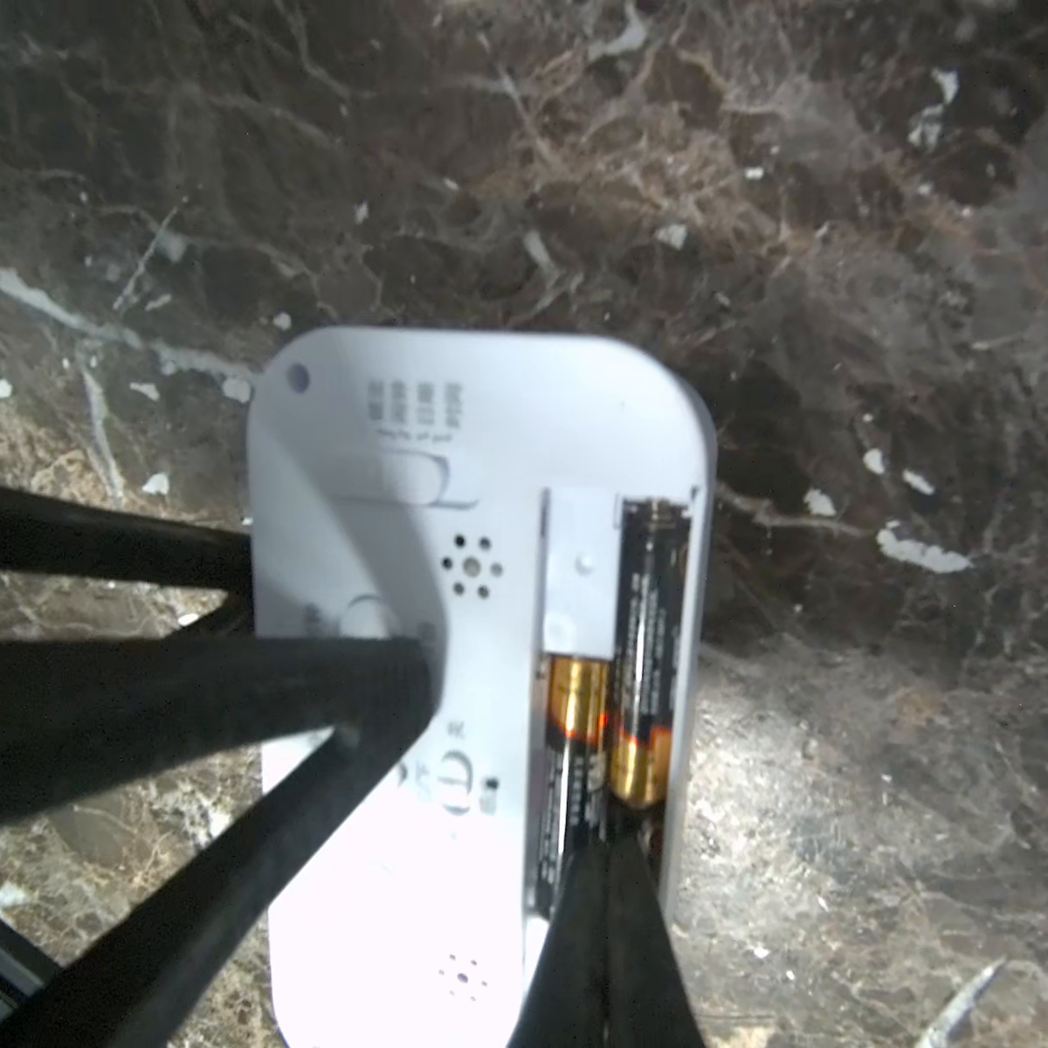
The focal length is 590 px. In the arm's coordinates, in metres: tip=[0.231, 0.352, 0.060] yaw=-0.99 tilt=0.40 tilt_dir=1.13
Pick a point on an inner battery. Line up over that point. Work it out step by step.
Inner battery: pixel (575, 718)
Where the gripper would land: (643, 740)
Error right in the image ≈ -0.005 m
Error up in the image ≈ 0.024 m
Image right, in the arm's axes = (cos(yaw), sin(yaw)) = (cos(-0.99), sin(-0.99)) = (0.549, -0.836)
Image up, in the arm's axes = (-sin(yaw), cos(yaw)) = (0.836, 0.549)
Move = error right × image right + error up × image up = -0.005 × (0.549, -0.836) + 0.024 × (0.836, 0.549) = (0.017, 0.017) m
Target = tip + move = (0.231, 0.352) + (0.017, 0.017) = (0.248, 0.369) m
Distance to move = √(0.017² + 0.017²) = 0.024 m
Already lined up (within 0.02 m)? 0.024 ≥ 0.02, so no
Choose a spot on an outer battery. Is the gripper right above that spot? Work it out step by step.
Outer battery: pixel (651, 617)
Where the gripper would land: (643, 740)
Error right in the image ≈ 0.008 m
Error up in the image ≈ 0.039 m
Image right, in the arm's axes = (cos(yaw), sin(yaw)) = (cos(-0.99), sin(-0.99)) = (0.549, -0.836)
Image up, in the arm's axes = (-sin(yaw), cos(yaw)) = (0.836, 0.549)
Move = error right × image right + error up × image up = 0.008 × (0.549, -0.836) + 0.039 × (0.836, 0.549) = (0.037, 0.015) m
Target = tip + move = (0.231, 0.352) + (0.037, 0.015) = (0.268, 0.367) m
Distance to move = √(0.037² + 0.015²) = 0.040 m
Lined up (within 0.02 m)? 0.040 ≥ 0.02, so no
